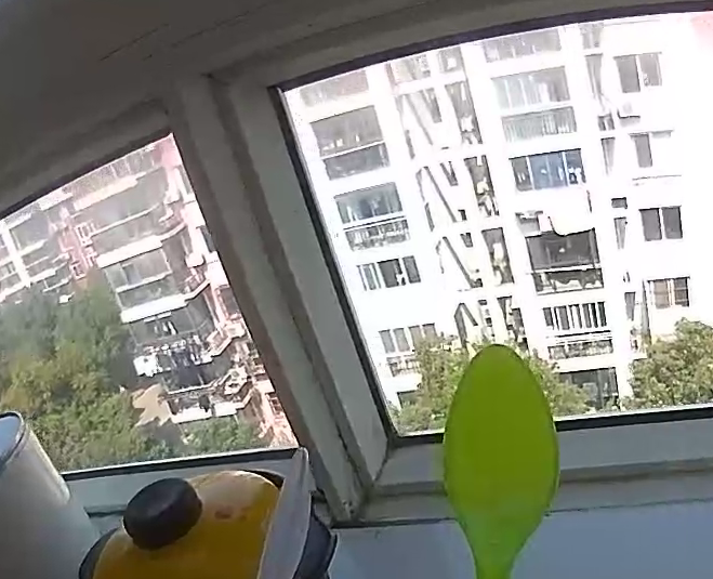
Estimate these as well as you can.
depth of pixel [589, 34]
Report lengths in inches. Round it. About 14 inches from the camera.
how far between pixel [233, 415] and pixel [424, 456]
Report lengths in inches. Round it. Around 7 inches.
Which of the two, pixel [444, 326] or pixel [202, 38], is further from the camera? Looks like pixel [444, 326].
